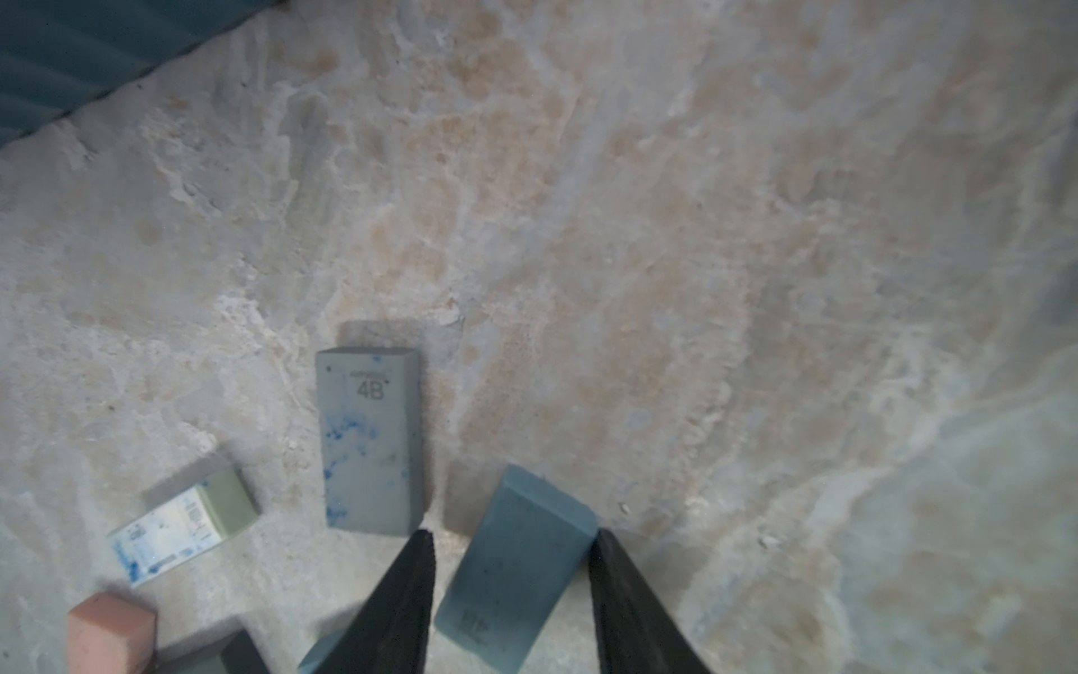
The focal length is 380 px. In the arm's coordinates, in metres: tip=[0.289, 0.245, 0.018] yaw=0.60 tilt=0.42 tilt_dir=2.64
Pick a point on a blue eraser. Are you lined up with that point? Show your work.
Blue eraser: at (537, 529)
Going straight down, the gripper lands at: (517, 553)
Error right in the image ≈ 0.005 m
Error up in the image ≈ 0.009 m
Image right, in the arm's axes = (cos(yaw), sin(yaw)) = (cos(0.60), sin(0.60)) = (0.825, 0.565)
Image up, in the arm's axes = (-sin(yaw), cos(yaw)) = (-0.565, 0.825)
Move = error right · image right + error up · image up = 0.005 · (0.825, 0.565) + 0.009 · (-0.565, 0.825) = (-0.001, 0.010) m
Goal = tip + move = (0.289, 0.245) + (-0.001, 0.010) = (0.288, 0.255) m
Distance to move = √((-0.001)² + 0.010²) = 0.010 m
Lined up (within 0.02 m)? 0.010 < 0.02, so yes
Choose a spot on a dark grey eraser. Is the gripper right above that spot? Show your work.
Dark grey eraser: at (368, 380)
Going straight down, the gripper lands at: (517, 553)
Error right in the image ≈ -0.036 m
Error up in the image ≈ 0.041 m
Image right, in the arm's axes = (cos(yaw), sin(yaw)) = (cos(0.60), sin(0.60)) = (0.825, 0.565)
Image up, in the arm's axes = (-sin(yaw), cos(yaw)) = (-0.565, 0.825)
Move = error right · image right + error up · image up = -0.036 · (0.825, 0.565) + 0.041 · (-0.565, 0.825) = (-0.053, 0.013) m
Goal = tip + move = (0.289, 0.245) + (-0.053, 0.013) = (0.236, 0.258) m
Distance to move = √((-0.053)² + 0.013²) = 0.055 m
Lined up (within 0.02 m)? 0.055 ≥ 0.02, so no
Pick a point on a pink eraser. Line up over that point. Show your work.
Pink eraser: at (110, 628)
Going straight down, the gripper lands at: (517, 553)
Error right in the image ≈ -0.131 m
Error up in the image ≈ -0.040 m
Image right, in the arm's axes = (cos(yaw), sin(yaw)) = (cos(0.60), sin(0.60)) = (0.825, 0.565)
Image up, in the arm's axes = (-sin(yaw), cos(yaw)) = (-0.565, 0.825)
Move = error right · image right + error up · image up = -0.131 · (0.825, 0.565) + (-0.040) · (-0.565, 0.825) = (-0.085, -0.107) m
Goal = tip + move = (0.289, 0.245) + (-0.085, -0.107) = (0.204, 0.138) m
Distance to move = √((-0.085)² + (-0.107)²) = 0.137 m
Lined up to begin with (within 0.02 m)? 0.137 ≥ 0.02, so no
